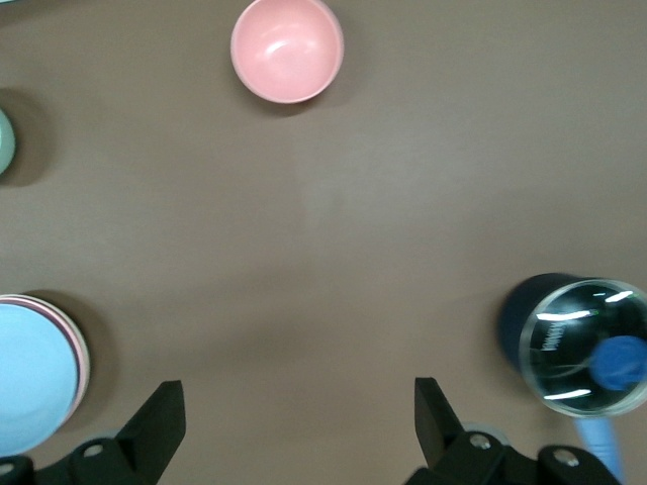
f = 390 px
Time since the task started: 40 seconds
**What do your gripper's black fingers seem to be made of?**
They seem to be made of rigid black plastic or metal, with metal screws.

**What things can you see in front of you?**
I can see a pink bowl, a stack of plates with a light blue one on top, part of a mint-green item, a dark round container with a clear top, a light blue handle-like object, and my black gripper fingers.

**Please tell me the depth of point (x=488, y=132) as seen from the camera. (Unit: centimeters) Round it.**
53 cm

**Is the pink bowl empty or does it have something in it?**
The pink bowl is empty.

**How far into the scene is the blue plate at (x=31, y=374), counting from the camera? (Unit: centimeters) Round it.**
52 cm

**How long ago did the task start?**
40 seconds ago

**How far is point (x=392, y=162) from where the picture was taken? (Unit: centimeters) Round it.**
54 cm

